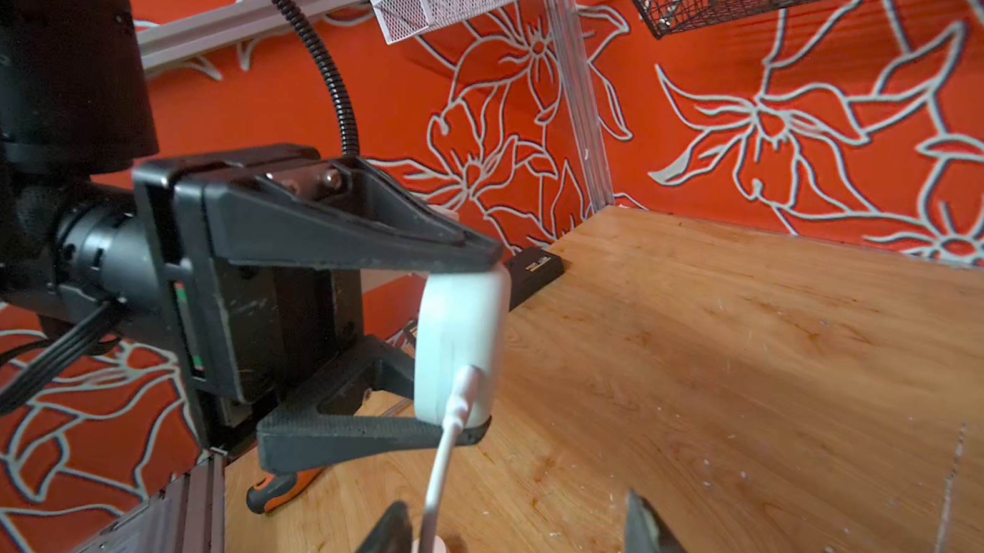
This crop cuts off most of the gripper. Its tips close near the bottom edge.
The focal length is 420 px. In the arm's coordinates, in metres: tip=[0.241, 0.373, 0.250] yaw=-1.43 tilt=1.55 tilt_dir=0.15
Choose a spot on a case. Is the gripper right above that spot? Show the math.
Case: at (463, 334)
Spot straight below the gripper: below the image
Error right in the image: about -0.013 m
Error up in the image: about 0.046 m
Image right, in the arm's axes = (cos(yaw), sin(yaw)) = (cos(-1.43), sin(-1.43)) = (0.140, -0.990)
Image up, in the arm's axes = (-sin(yaw), cos(yaw)) = (0.990, 0.140)
Move = error right * image right + error up * image up = -0.013 * (0.140, -0.990) + 0.046 * (0.990, 0.140) = (0.044, 0.019) m
New position = tip + move = (0.241, 0.373) + (0.044, 0.019) = (0.285, 0.392) m
Length of the move = sqrt(0.044^2 + 0.019^2) = 0.048 m
Lined up (within 0.02 m)? 0.048 >= 0.02, so no
